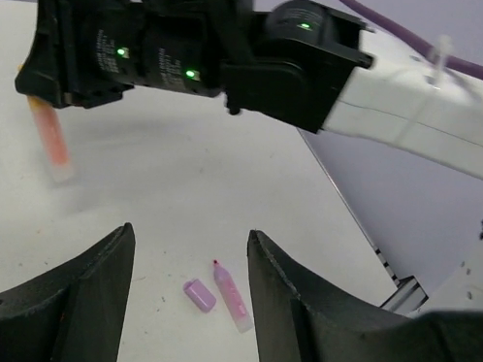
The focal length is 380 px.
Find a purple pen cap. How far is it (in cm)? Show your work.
Position in the image: (195, 290)
Edge pixels: (188, 281), (211, 308)
Size in pixels = sqrt((211 - 188)^2 + (308 - 281)^2) = 35 px
Real size ≈ 4.5 cm
Depth = focal length * real size / size in pixels = 380 * 4.5 / 35 = 48.9 cm
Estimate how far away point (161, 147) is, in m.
0.600
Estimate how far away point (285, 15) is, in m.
0.248
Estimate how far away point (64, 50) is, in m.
0.294
